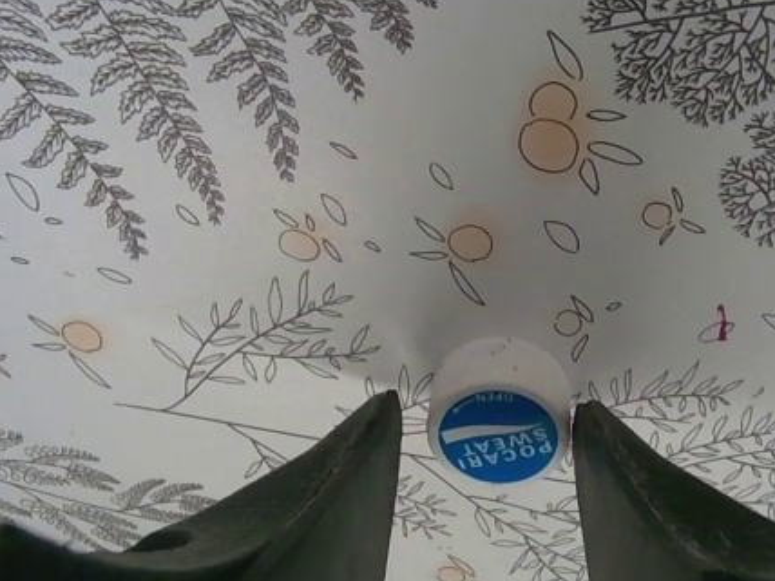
Side to side, the width of the blue label is about 2.4 centimeters.
The camera is separated from the blue label by 14.4 centimeters.
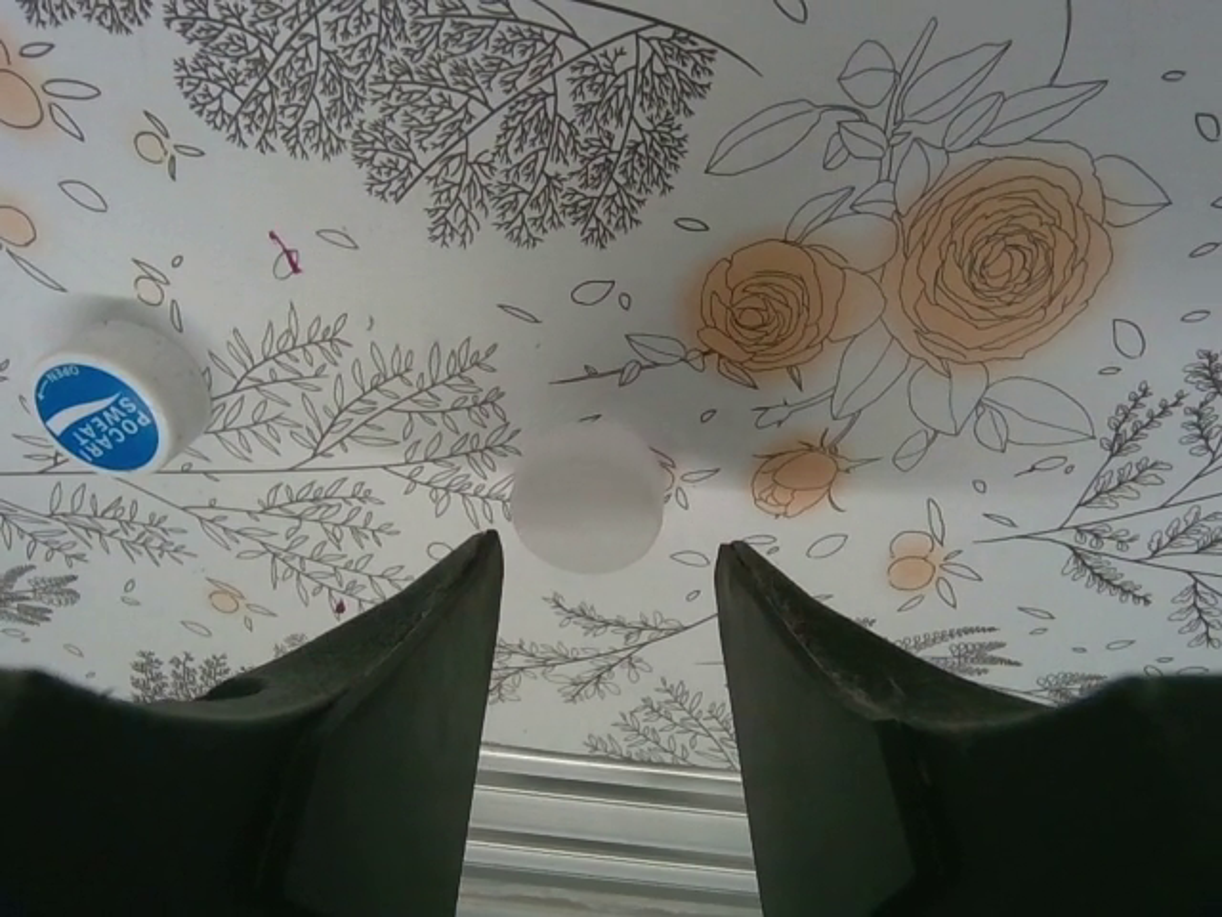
Side to side, the width of the white cap at (121, 396) is about 3.1 centimeters.
The camera is separated from the white cap at (121, 396) by 14.5 centimeters.
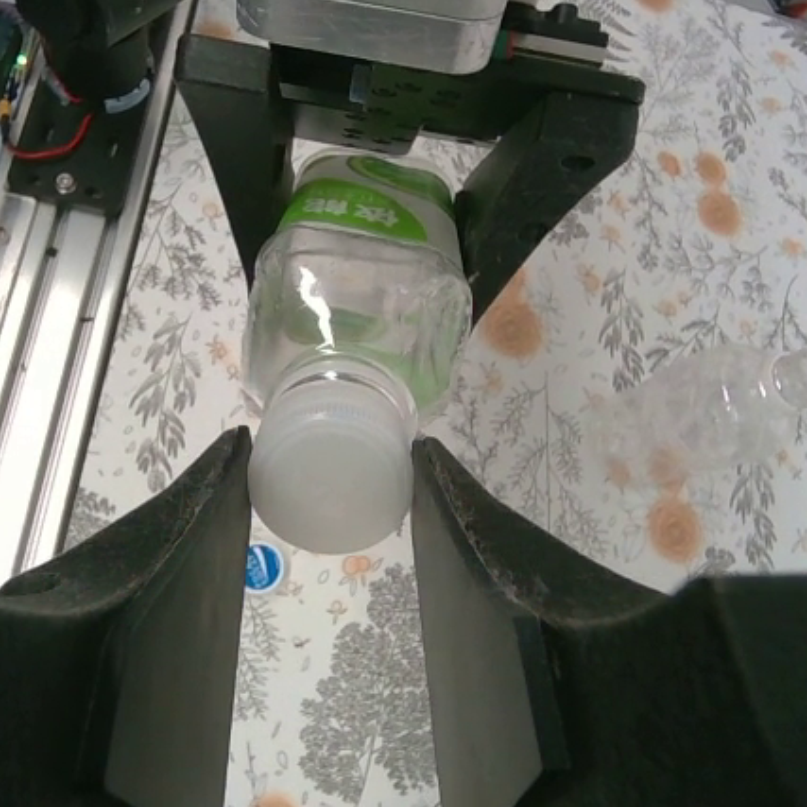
Side to side, the width of the bottle at (360, 303) is about 5.4 centimeters.
The camera is separated from the bottle at (360, 303) by 17.8 centimeters.
